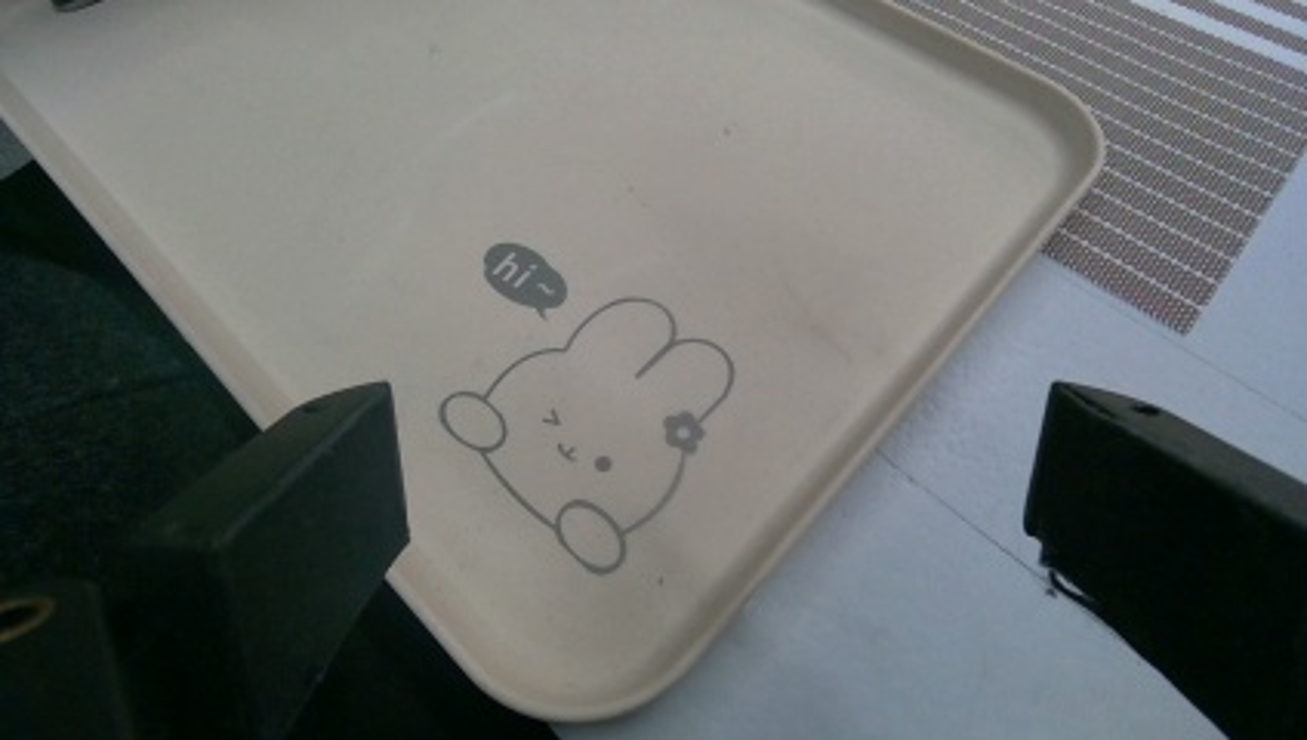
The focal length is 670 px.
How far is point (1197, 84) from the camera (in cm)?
25.9
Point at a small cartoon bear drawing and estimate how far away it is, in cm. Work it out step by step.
Position in the image: (584, 430)
Endpoints: (516, 497), (677, 336)
Apparent size = √((677 - 516)² + (497 - 336)²) = 228 px
Physical size ≈ 6.6 cm
Distance = focal length × physical size / apparent size = 670 × 6.6 / 228 = 19.4 cm
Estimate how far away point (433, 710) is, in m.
0.15
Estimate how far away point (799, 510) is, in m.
0.17
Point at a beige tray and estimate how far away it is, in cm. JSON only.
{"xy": [651, 223], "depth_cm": 22.3}
